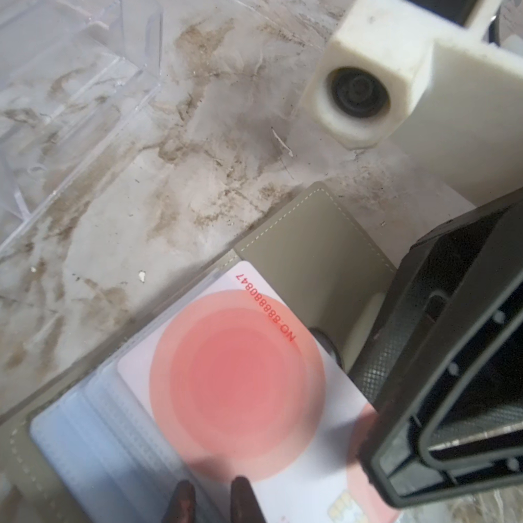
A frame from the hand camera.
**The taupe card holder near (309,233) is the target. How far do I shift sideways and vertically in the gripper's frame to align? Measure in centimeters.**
It's 4.6 centimeters to the right and 3.8 centimeters up in the gripper's frame.

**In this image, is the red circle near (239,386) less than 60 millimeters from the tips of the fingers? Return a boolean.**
True

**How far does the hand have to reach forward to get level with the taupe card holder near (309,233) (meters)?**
Close to 0.101 meters.

